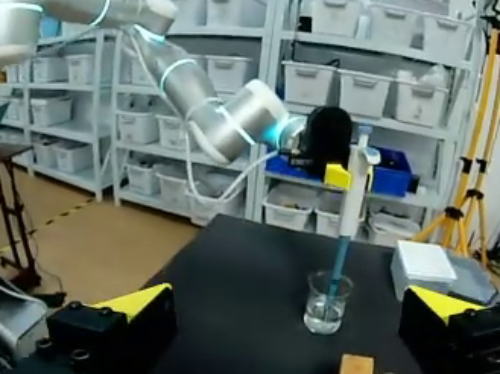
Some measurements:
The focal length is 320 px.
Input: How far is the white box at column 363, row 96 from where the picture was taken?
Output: roughly 5.4 feet
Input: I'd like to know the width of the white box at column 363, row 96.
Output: roughly 0.8 feet
